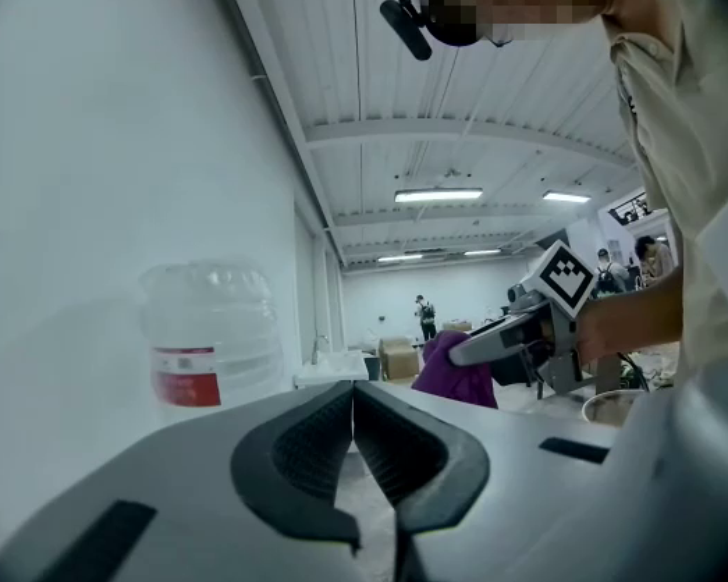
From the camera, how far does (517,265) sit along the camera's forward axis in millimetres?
4547

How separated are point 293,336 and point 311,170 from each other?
67.68 inches

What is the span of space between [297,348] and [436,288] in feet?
11.417

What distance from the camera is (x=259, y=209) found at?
114.1 centimetres

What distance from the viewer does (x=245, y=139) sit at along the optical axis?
0.916 m

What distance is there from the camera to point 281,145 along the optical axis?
4.995 ft

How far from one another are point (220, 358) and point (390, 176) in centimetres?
280.6

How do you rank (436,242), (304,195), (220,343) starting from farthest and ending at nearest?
(436,242), (304,195), (220,343)

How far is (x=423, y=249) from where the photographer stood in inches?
163.17

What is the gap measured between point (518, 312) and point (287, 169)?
2064 millimetres

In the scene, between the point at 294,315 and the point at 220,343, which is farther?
the point at 294,315

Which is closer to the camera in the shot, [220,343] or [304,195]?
[220,343]

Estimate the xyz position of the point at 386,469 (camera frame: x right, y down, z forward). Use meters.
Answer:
(0.011, 0.083, 0.082)

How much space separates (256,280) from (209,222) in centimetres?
49.5

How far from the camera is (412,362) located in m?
3.492

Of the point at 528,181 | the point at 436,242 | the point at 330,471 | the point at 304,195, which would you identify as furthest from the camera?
the point at 436,242

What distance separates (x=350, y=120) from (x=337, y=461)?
2370 mm

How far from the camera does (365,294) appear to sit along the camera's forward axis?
167.97 inches

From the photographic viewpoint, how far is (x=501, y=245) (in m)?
4.224

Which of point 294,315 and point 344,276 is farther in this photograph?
point 344,276

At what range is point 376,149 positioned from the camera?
2.048m

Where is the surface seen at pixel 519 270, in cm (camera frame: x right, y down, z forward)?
(381.9, -43.9, 454.2)

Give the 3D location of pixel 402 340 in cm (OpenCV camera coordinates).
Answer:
(72.6, 92.2, 386.8)
